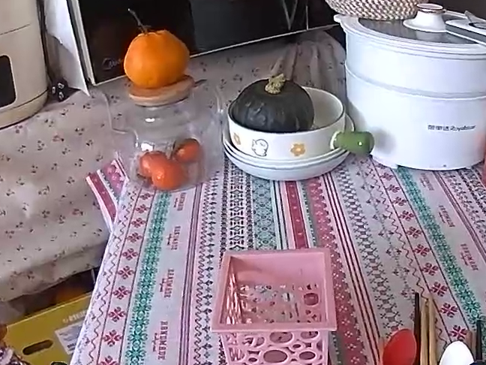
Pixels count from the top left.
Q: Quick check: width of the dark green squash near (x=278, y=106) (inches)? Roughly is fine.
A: 4 in
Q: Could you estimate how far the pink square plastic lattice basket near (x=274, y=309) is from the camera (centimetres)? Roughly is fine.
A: 36 cm
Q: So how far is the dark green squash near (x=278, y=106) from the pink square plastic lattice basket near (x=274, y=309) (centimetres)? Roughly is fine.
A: 28 cm
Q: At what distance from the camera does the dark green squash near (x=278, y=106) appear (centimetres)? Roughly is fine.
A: 54 cm
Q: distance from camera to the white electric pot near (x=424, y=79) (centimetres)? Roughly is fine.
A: 49 cm
